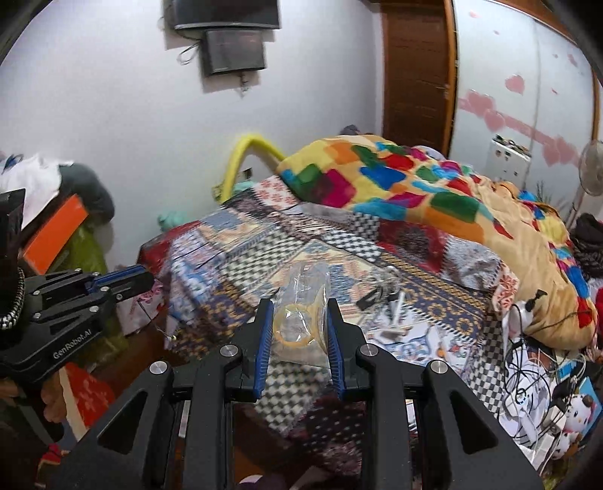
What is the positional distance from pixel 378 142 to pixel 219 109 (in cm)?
90.5

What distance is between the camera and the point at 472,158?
1483 mm

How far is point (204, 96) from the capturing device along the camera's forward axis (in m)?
1.01

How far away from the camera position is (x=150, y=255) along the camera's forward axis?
1.901 ft

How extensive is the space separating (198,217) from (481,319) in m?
1.45

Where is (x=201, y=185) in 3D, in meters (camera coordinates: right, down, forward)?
(-0.558, -0.384, 1.274)

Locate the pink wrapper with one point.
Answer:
[144,299]

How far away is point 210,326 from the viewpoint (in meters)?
0.46

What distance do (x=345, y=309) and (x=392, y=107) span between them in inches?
111.62

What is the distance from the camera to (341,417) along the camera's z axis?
30.6 centimetres

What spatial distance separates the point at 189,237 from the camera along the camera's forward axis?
0.57 m

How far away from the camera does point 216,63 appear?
0.88m

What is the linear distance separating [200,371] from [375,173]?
0.85 meters

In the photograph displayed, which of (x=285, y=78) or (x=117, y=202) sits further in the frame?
(x=285, y=78)

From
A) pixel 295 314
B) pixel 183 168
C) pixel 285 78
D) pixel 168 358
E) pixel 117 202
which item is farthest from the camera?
pixel 285 78

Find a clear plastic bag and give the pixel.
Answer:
(301,302)

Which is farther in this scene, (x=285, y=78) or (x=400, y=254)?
(x=285, y=78)

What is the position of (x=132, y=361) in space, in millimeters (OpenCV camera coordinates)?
(-739, 511, 777)

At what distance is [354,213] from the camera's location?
69.4 centimetres
